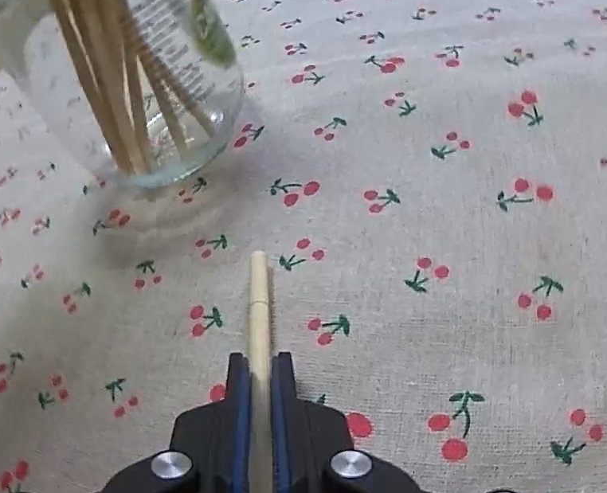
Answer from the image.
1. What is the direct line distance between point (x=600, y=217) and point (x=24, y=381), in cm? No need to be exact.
about 20cm
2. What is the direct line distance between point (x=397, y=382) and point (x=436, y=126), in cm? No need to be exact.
about 10cm
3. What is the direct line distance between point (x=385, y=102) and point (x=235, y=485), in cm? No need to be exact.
about 16cm
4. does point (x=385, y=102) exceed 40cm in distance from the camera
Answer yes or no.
no
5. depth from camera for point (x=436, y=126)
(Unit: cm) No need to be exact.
about 17cm
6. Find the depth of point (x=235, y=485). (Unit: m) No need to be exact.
about 0.07m
